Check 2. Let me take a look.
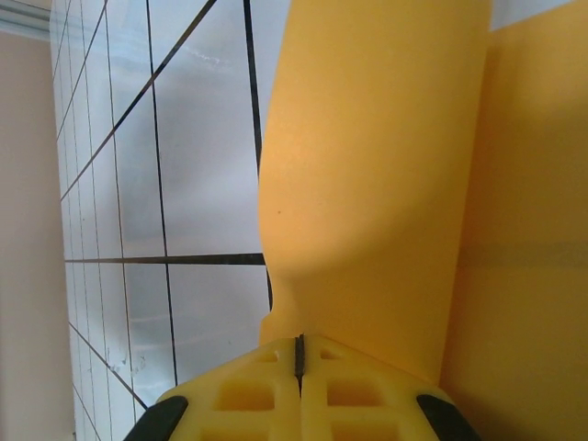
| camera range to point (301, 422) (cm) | 6 |
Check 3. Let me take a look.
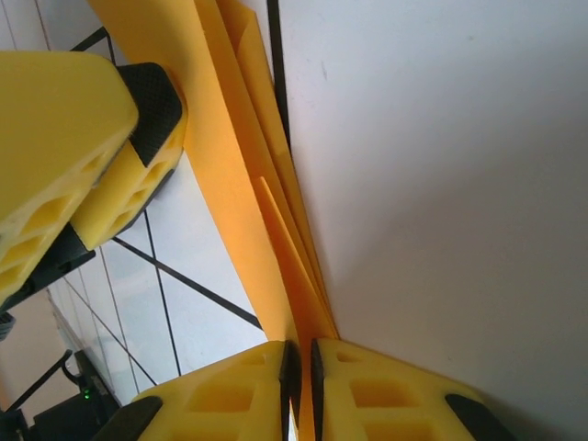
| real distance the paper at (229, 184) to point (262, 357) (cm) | 4 |
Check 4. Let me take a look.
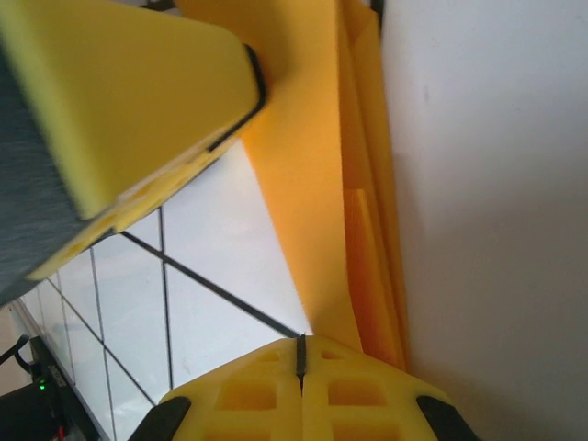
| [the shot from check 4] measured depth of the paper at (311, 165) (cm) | 8 |
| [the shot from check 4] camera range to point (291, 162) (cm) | 9 |
